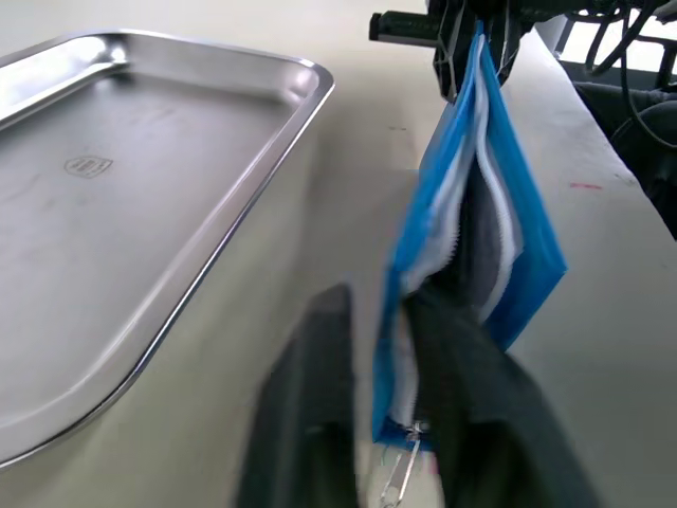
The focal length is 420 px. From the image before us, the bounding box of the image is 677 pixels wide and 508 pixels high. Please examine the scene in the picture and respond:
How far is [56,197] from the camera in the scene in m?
0.221

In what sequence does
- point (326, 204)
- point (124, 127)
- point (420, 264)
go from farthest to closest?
point (124, 127) > point (326, 204) > point (420, 264)

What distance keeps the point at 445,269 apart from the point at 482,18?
0.490ft

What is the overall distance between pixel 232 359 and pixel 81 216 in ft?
0.401

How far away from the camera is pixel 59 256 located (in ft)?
0.628

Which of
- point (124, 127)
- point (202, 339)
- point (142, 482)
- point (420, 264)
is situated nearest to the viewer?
point (420, 264)

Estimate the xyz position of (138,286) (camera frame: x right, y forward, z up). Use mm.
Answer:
(-87, 179, -14)

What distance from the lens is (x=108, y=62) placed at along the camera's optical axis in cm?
32.6

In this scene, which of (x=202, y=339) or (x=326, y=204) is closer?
(x=202, y=339)

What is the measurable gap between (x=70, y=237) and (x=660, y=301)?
0.277 meters

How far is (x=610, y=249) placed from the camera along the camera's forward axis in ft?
0.688

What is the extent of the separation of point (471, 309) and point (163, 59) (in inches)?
12.96

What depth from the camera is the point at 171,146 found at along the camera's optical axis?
0.263m

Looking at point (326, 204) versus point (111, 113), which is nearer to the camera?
point (326, 204)

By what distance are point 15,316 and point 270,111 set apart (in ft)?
0.637

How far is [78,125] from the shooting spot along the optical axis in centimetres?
27.4

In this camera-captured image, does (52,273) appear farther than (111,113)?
No

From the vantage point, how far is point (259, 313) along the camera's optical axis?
0.562 ft

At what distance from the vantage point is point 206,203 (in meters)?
0.218

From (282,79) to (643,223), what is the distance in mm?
244

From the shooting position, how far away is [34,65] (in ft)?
0.908

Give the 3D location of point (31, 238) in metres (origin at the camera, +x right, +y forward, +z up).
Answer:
(-0.149, 0.199, 0.007)

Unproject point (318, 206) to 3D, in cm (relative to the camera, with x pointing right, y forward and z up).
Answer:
(-1.1, 21.9, 2.4)
